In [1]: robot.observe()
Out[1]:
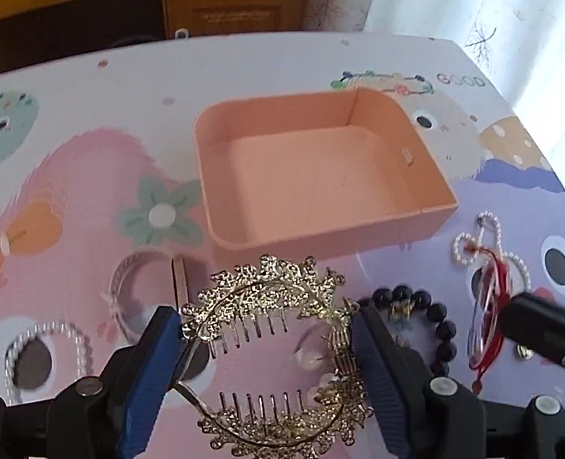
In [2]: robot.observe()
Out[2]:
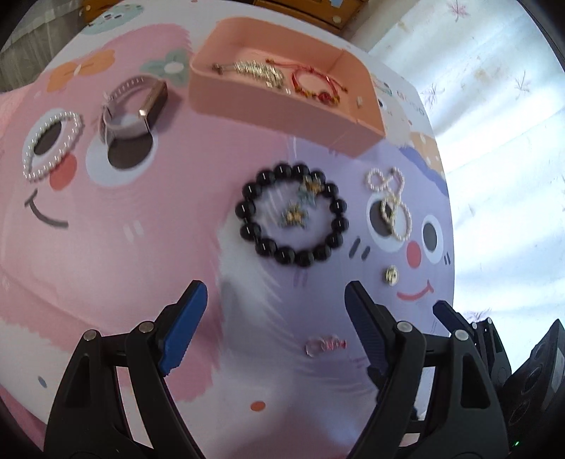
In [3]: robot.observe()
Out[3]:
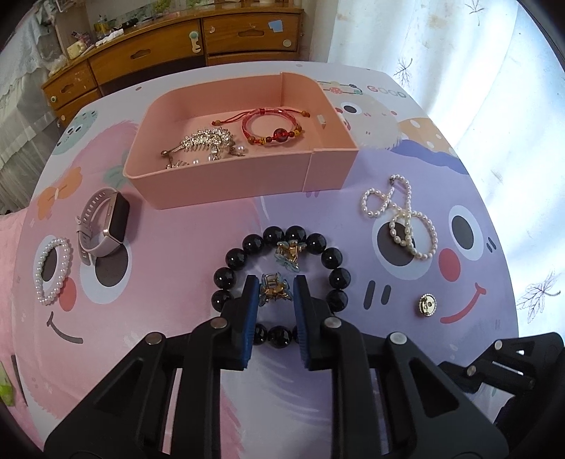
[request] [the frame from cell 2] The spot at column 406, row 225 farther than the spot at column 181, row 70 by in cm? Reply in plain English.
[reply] Something like 5.5 centimeters.
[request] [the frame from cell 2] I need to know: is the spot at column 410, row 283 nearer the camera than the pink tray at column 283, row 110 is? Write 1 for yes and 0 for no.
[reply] 0
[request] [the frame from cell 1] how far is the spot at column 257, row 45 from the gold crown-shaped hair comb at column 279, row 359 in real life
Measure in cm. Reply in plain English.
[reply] It's about 34.5 centimeters.
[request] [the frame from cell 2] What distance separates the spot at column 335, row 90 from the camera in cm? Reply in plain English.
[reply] Looks like 22.5 centimeters.
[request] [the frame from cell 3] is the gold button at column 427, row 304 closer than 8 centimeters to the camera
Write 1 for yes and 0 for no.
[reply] 0
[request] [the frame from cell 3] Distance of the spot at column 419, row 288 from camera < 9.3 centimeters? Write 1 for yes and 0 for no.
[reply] 0
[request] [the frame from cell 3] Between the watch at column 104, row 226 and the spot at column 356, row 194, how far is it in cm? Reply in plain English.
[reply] Estimated: 21.9 centimeters.
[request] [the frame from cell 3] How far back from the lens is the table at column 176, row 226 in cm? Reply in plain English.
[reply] Looks like 16.5 centimeters.
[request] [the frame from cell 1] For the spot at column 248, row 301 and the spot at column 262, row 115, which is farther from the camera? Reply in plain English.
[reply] Looks like the spot at column 262, row 115.
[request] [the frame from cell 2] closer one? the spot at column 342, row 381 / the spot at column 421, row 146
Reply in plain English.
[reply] Looks like the spot at column 342, row 381.
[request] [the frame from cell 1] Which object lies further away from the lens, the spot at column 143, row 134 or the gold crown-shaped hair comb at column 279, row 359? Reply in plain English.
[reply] The spot at column 143, row 134, by depth.
